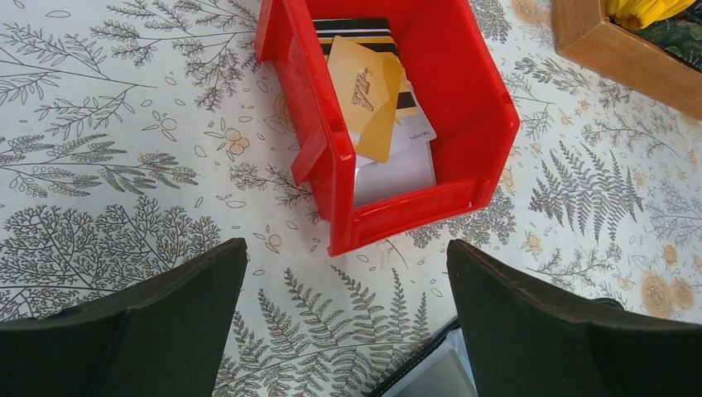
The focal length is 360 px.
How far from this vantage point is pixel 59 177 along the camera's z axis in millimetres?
185

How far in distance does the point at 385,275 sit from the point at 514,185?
0.15 metres

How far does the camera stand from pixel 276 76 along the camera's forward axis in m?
0.24

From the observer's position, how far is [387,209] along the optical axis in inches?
7.96

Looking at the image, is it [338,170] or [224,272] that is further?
[338,170]

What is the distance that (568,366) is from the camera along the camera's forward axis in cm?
6.8

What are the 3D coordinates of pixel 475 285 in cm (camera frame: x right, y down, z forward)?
(4.1, 2.8, 11.8)

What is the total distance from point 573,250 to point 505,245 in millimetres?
76

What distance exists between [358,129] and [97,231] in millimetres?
158

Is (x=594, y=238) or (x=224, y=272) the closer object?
(x=224, y=272)

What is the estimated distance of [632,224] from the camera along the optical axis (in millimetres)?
346

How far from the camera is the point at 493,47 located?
1.110 feet

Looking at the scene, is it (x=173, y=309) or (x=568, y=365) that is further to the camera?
(x=173, y=309)

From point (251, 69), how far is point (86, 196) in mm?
126

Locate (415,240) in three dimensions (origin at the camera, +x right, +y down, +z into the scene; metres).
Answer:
(0.044, 0.027, 0.253)

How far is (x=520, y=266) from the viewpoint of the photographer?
0.28 metres

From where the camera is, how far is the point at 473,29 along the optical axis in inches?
8.46
